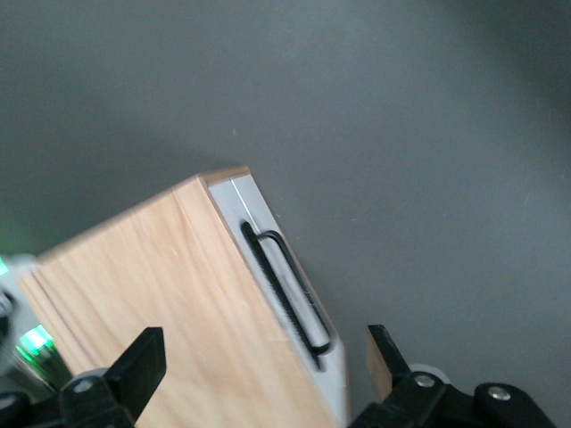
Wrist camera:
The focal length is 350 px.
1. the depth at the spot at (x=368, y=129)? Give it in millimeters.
514 mm.
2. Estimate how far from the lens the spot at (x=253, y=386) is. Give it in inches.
14.9 in.
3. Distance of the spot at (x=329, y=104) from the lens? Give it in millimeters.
514 mm.
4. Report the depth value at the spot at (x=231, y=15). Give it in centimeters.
50.5 cm.
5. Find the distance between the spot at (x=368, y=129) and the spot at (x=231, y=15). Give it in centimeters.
26.2 cm.
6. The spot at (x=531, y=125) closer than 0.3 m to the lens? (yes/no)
No.
